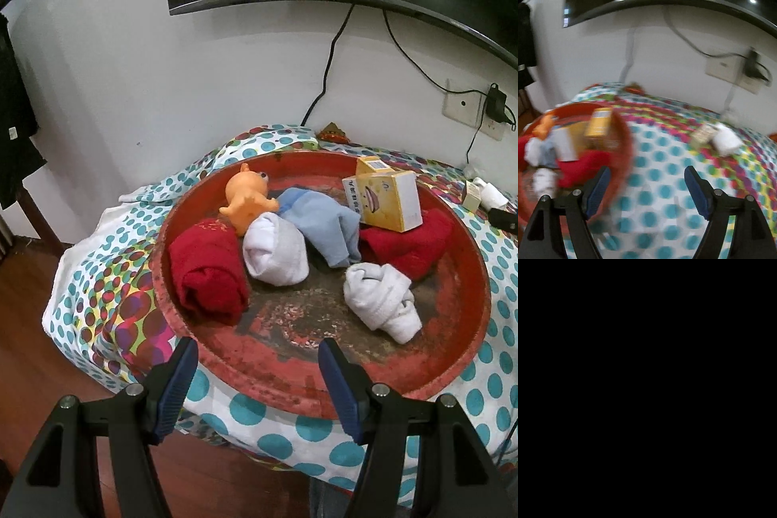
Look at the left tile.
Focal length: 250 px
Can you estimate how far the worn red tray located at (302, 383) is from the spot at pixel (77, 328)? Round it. 0.39 m
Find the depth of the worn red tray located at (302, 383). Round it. 0.15 m
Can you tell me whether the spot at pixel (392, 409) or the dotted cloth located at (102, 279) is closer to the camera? The spot at pixel (392, 409)
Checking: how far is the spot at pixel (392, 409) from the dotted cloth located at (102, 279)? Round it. 0.44 m
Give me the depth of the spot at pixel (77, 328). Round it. 0.33 m
